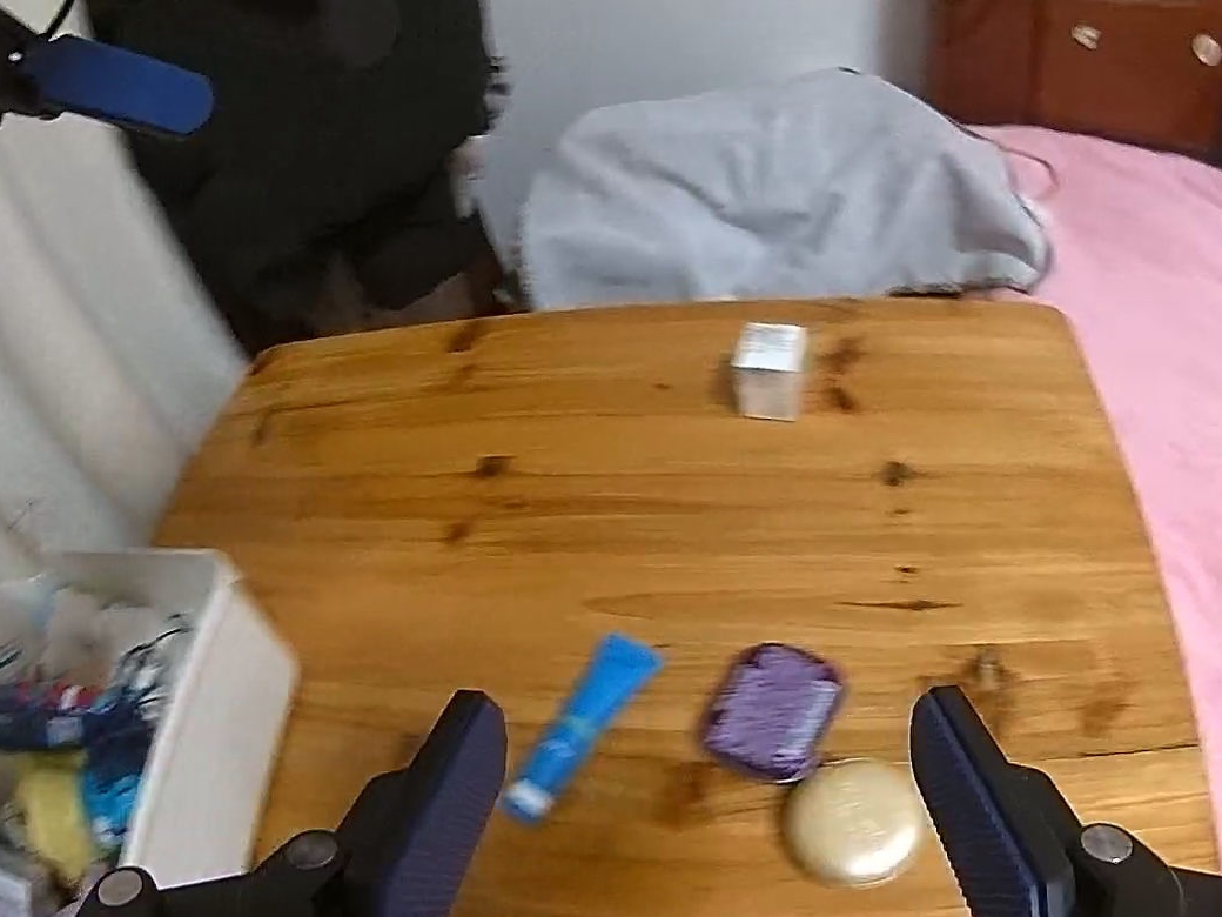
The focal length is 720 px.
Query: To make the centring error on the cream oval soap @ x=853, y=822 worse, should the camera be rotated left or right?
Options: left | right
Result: left
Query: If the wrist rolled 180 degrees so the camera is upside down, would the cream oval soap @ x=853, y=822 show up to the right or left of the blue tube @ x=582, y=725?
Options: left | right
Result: left
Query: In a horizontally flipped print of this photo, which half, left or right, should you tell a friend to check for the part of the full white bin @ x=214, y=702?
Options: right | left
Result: right
